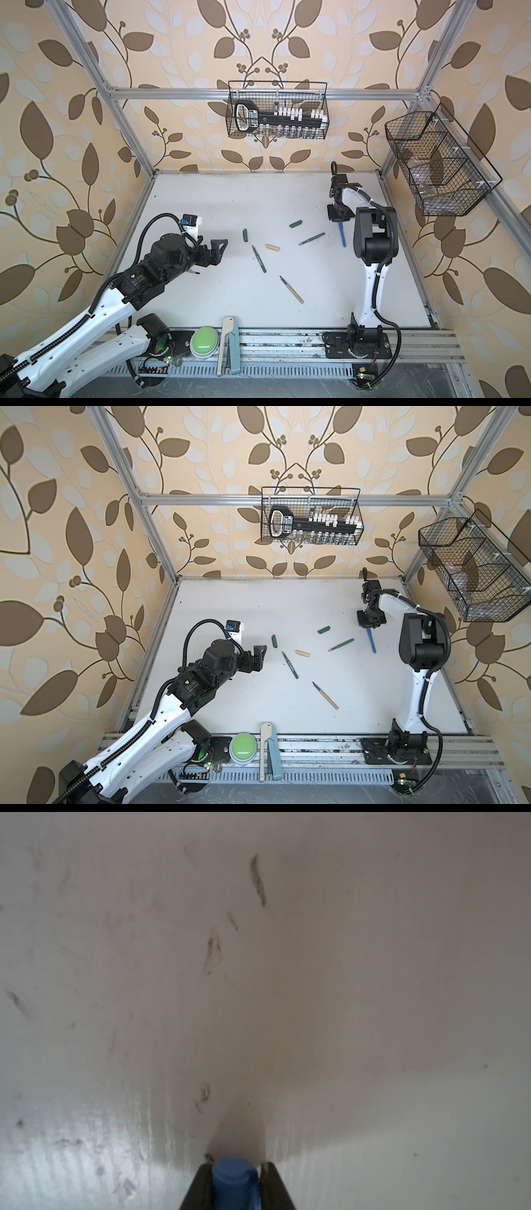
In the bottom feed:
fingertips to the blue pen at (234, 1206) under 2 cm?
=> Yep.
